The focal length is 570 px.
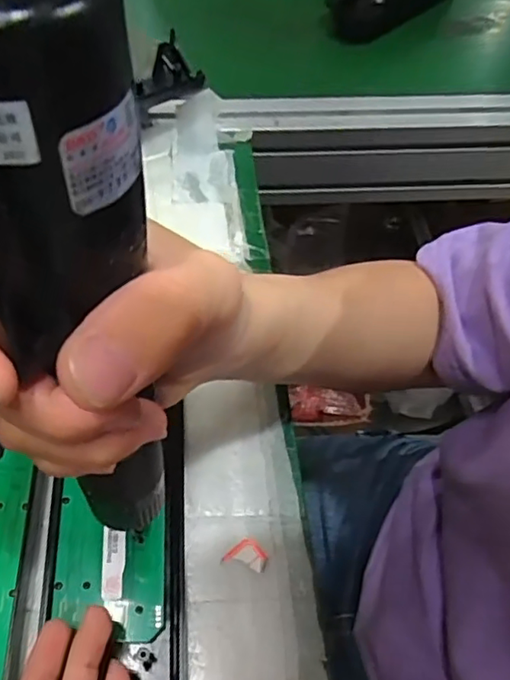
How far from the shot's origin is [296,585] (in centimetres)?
29.2

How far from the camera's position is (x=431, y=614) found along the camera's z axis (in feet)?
1.182

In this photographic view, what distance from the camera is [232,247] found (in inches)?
16.44

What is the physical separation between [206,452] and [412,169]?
356 millimetres

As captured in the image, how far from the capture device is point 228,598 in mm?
280

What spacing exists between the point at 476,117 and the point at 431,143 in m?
0.037

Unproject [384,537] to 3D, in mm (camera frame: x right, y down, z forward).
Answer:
(103, 164, 465)

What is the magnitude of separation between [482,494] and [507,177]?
0.363 m

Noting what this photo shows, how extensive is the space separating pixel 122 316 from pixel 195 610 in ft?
0.679

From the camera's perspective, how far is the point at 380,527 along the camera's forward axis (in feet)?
1.597

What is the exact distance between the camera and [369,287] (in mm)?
313

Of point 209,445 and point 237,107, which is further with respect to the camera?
point 237,107

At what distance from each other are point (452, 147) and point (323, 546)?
0.365 m

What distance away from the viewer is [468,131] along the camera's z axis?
53.1cm

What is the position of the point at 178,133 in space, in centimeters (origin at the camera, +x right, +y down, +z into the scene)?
(-6.4, -15.7, 46.7)

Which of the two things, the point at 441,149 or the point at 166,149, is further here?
the point at 441,149

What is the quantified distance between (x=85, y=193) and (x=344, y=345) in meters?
0.203

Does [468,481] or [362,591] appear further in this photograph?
[362,591]

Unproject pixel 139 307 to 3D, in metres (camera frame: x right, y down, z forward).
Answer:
(-0.026, -0.006, 0.123)

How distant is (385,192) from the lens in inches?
22.59

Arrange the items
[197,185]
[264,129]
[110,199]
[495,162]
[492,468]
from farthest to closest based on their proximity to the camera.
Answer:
1. [495,162]
2. [264,129]
3. [197,185]
4. [492,468]
5. [110,199]

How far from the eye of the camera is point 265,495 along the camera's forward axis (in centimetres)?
31.7

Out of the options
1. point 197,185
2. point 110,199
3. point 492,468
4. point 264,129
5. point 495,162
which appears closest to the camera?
point 110,199
